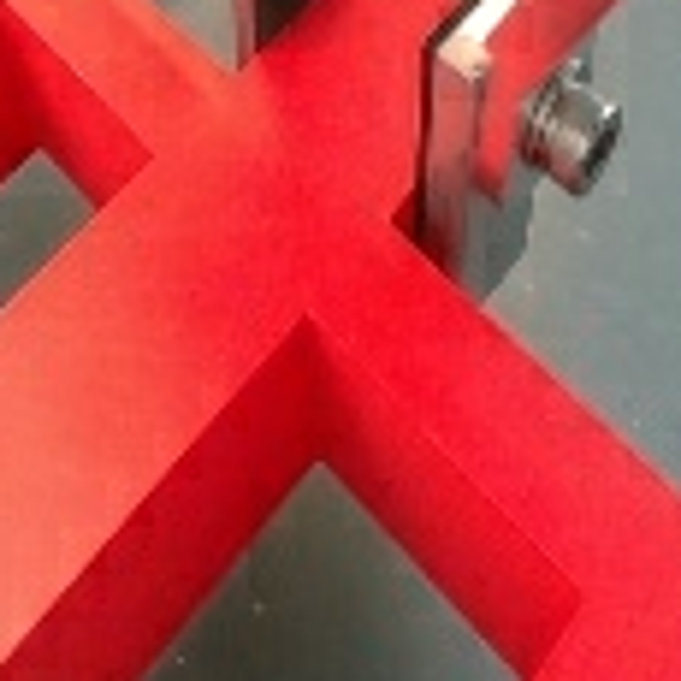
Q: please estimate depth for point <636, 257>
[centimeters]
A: ~22.9 centimeters
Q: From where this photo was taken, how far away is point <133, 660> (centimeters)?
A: ~13.0 centimeters
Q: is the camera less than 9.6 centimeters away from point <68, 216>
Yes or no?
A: No
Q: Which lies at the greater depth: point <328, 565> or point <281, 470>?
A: Point <328, 565>
